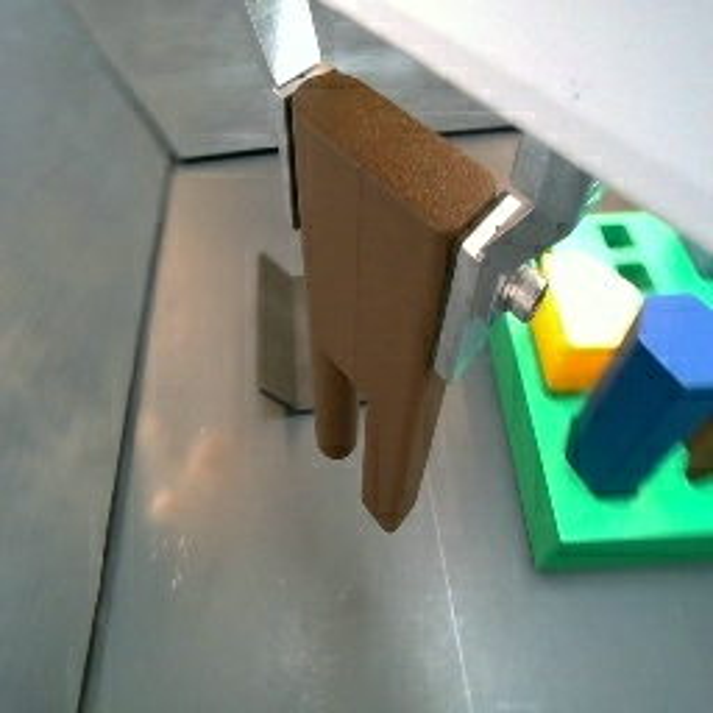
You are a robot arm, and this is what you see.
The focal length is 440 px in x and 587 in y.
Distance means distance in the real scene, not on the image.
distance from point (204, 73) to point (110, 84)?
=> Somewhere around 0.113 m.
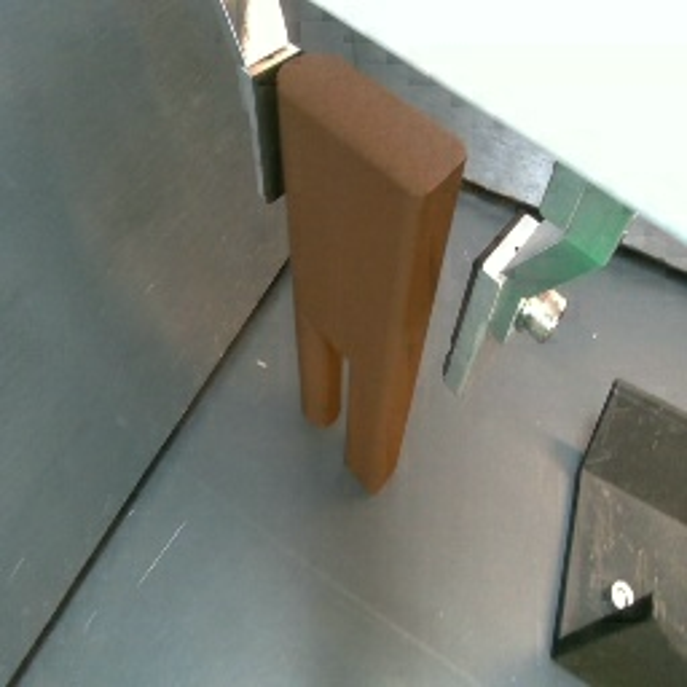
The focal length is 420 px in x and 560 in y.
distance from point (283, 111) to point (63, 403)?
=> Somewhere around 0.153 m.
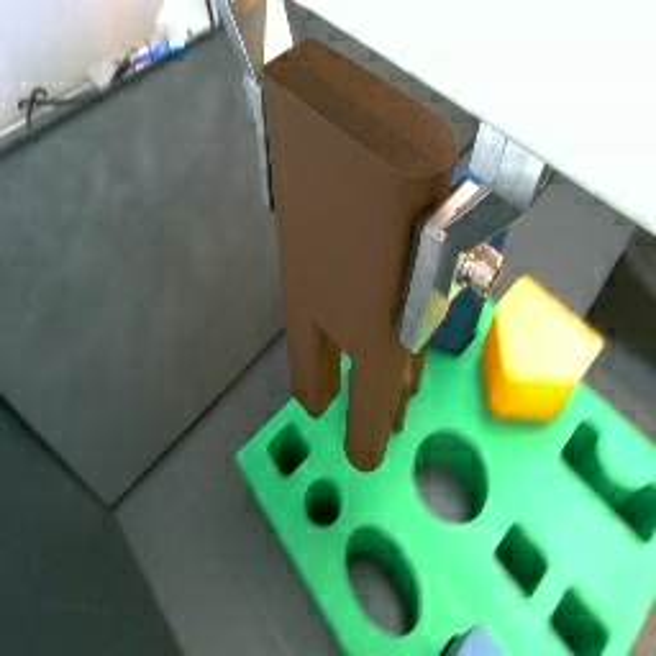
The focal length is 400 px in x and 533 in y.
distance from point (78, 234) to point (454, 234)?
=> Somewhere around 0.307 m.
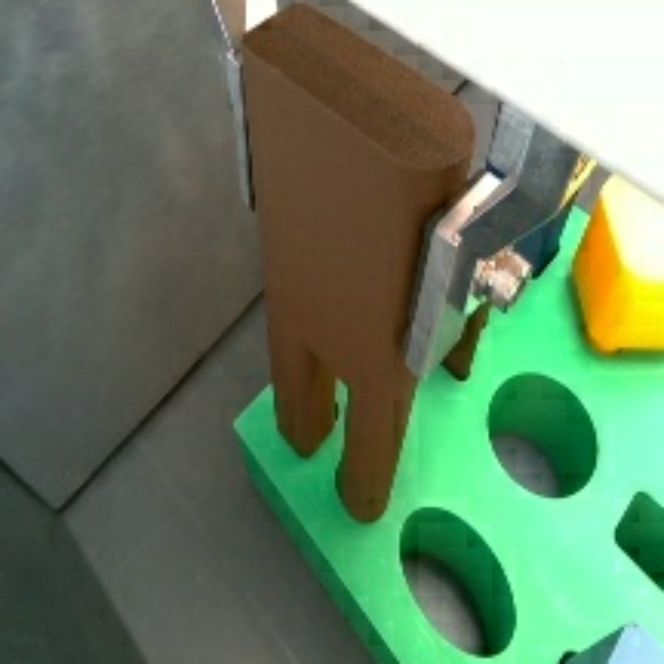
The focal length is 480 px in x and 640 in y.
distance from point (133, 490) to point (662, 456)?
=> Somewhere around 0.285 m.
